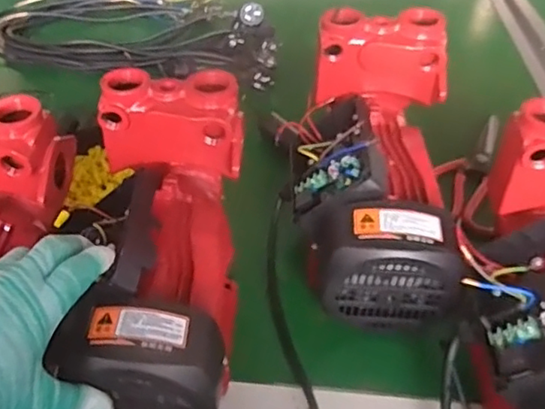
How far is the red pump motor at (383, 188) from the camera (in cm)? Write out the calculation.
Endpoints: (355, 9), (383, 329)
Physical size ≈ 30.3 cm
Size in pixels = √((383 − 355)² + (329 − 9)²) = 321 px
Focal length ≈ 600 px
Depth = focal length × physical size / size in pixels = 600 × 30.3 / 321 = 56.6 cm
